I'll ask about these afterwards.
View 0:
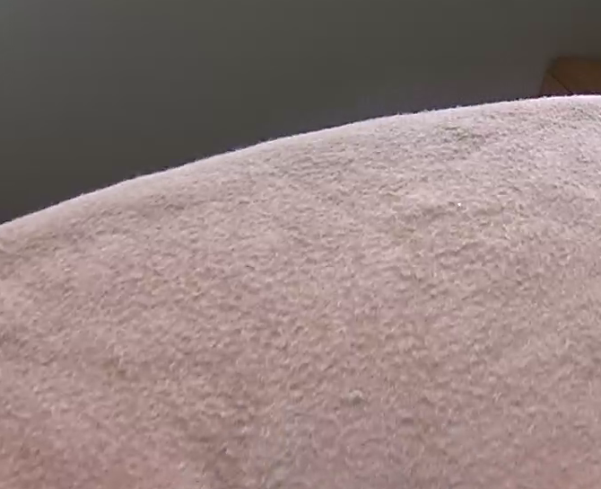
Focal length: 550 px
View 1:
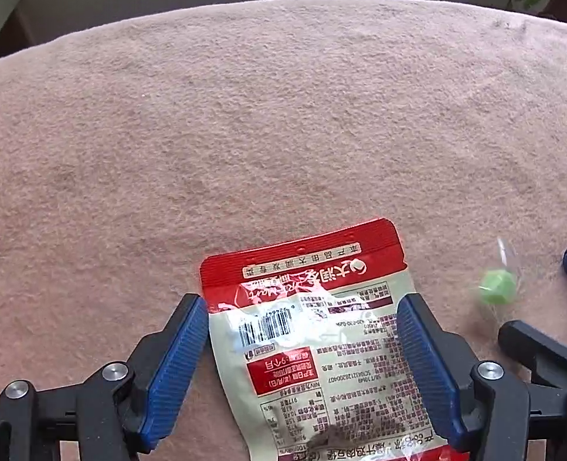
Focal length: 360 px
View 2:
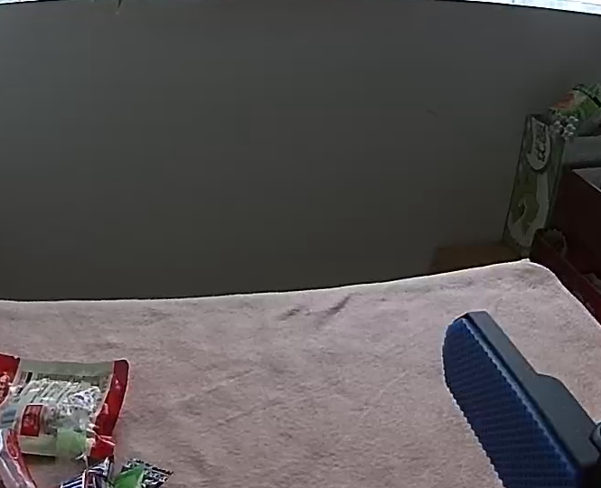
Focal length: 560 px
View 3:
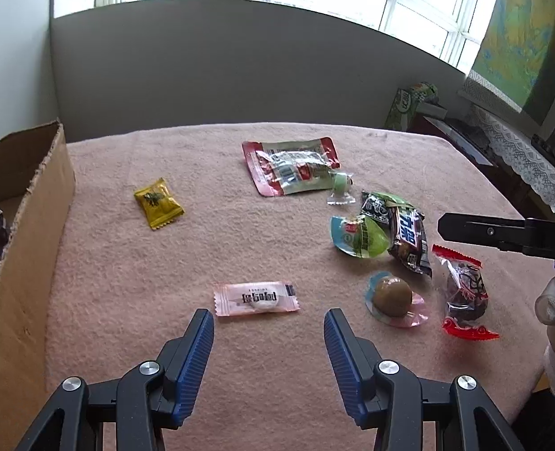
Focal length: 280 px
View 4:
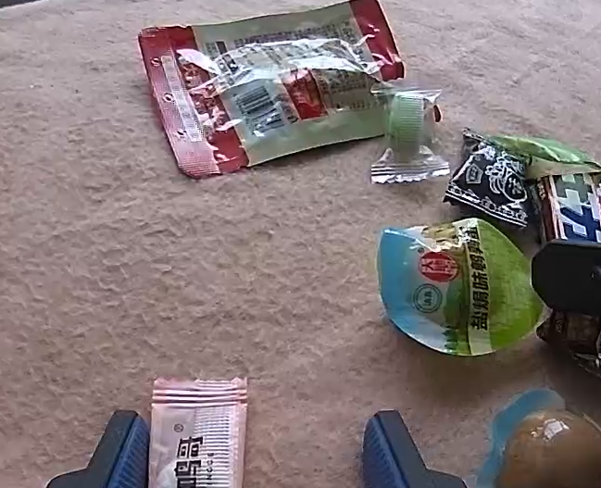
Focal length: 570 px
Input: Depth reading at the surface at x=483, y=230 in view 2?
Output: ~100 centimeters
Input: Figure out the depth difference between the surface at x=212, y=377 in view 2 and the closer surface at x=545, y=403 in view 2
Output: ~26 centimeters
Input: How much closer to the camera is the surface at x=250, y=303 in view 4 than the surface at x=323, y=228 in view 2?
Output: 78 centimeters
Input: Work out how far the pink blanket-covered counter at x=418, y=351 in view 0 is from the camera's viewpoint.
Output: ~14 centimeters
